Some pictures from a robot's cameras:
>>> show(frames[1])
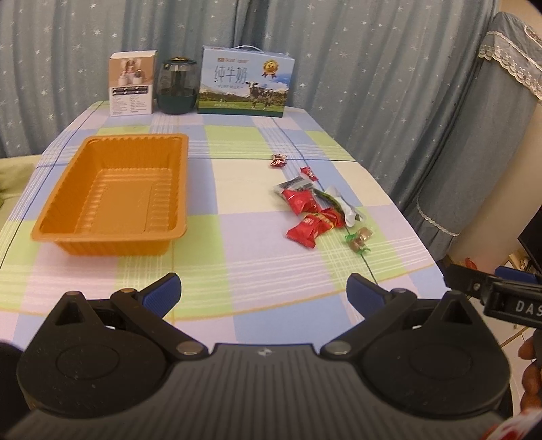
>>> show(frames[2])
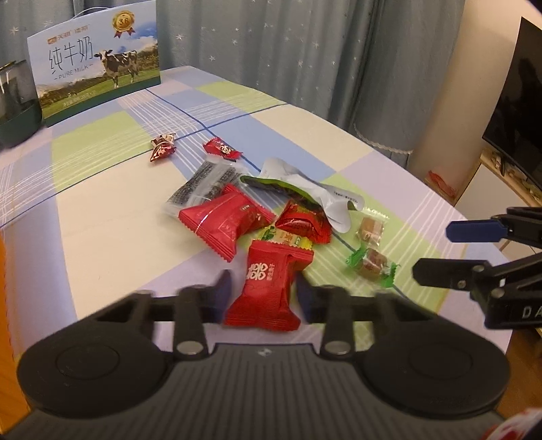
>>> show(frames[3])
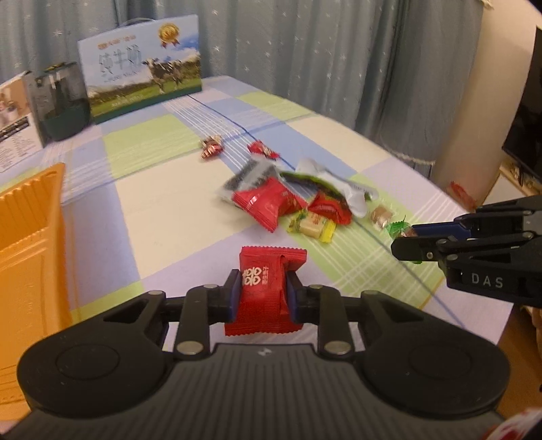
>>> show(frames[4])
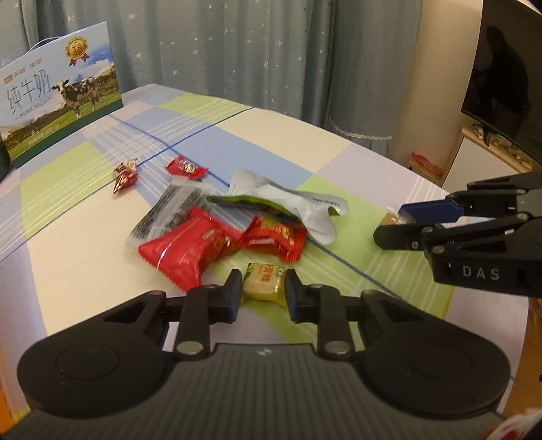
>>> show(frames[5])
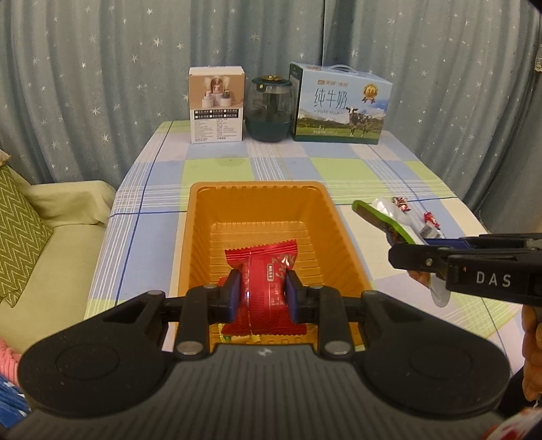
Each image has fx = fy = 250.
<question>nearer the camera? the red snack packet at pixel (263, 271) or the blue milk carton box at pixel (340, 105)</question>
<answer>red snack packet</answer>
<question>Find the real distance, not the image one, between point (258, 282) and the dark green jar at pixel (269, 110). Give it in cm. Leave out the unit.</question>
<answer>54.3</answer>
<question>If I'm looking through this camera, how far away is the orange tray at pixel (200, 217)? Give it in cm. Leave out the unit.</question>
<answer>36.1</answer>
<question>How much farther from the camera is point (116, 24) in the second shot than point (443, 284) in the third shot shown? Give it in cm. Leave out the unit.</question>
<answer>11.9</answer>
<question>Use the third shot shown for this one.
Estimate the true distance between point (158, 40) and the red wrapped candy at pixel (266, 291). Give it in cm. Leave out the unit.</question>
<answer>55.8</answer>
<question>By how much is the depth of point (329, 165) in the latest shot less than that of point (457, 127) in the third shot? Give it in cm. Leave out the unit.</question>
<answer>49.4</answer>
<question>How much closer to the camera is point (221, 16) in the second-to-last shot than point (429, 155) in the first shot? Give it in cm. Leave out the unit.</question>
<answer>54.3</answer>
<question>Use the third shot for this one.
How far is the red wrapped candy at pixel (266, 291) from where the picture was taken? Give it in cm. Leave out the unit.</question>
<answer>13.7</answer>
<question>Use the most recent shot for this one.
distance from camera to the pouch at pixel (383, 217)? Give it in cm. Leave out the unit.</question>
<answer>17.9</answer>
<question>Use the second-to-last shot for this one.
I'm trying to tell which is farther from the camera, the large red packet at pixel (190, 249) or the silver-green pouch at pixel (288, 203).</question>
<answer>silver-green pouch</answer>
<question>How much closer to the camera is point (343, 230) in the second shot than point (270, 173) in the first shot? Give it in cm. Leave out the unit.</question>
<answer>32.4</answer>
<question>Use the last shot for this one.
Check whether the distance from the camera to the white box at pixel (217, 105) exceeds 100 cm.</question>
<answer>no</answer>
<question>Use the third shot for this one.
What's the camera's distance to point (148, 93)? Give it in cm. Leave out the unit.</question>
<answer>48.3</answer>
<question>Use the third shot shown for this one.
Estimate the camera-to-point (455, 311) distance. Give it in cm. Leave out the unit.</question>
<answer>17.9</answer>
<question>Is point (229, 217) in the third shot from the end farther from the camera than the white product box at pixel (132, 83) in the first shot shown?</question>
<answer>no</answer>
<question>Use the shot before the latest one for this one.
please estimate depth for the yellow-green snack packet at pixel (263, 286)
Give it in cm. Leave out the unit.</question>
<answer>15.1</answer>
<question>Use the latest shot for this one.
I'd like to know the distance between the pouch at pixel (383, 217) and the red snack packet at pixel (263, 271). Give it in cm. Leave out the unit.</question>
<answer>10.1</answer>
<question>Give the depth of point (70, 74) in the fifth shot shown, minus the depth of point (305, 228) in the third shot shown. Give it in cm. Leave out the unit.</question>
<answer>35.0</answer>
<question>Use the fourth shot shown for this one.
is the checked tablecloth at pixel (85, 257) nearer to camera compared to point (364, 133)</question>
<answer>yes</answer>
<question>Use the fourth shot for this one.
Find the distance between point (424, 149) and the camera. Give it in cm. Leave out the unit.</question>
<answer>125.4</answer>
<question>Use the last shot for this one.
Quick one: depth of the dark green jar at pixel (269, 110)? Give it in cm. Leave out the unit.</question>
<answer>59.7</answer>
